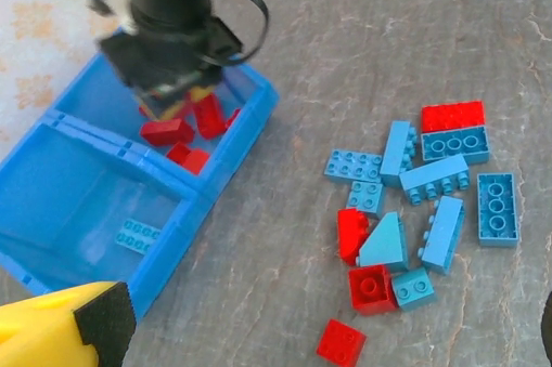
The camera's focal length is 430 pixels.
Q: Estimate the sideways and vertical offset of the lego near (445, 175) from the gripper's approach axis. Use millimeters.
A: 100 mm to the right, 128 mm down
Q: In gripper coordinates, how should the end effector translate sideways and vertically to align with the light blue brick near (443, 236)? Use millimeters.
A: 91 mm to the right, 161 mm down
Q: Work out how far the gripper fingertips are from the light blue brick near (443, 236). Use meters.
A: 0.30 m
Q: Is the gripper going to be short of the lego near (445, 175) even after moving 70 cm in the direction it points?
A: No
